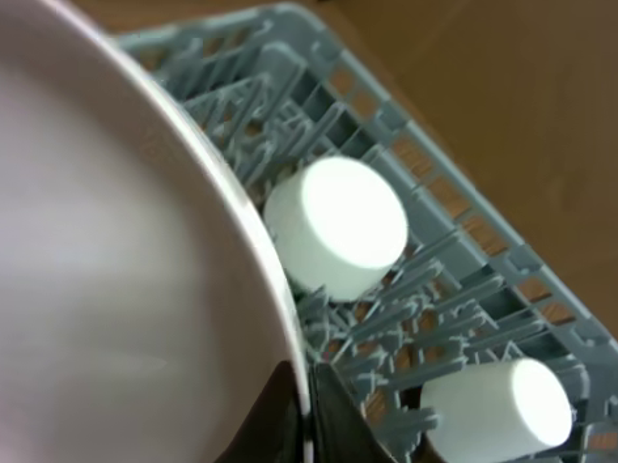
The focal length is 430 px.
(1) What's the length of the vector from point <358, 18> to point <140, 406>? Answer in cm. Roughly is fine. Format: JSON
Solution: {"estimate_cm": 66}
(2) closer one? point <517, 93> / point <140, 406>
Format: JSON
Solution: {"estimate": "point <140, 406>"}
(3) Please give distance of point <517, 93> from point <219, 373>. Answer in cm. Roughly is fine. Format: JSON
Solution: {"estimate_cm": 55}
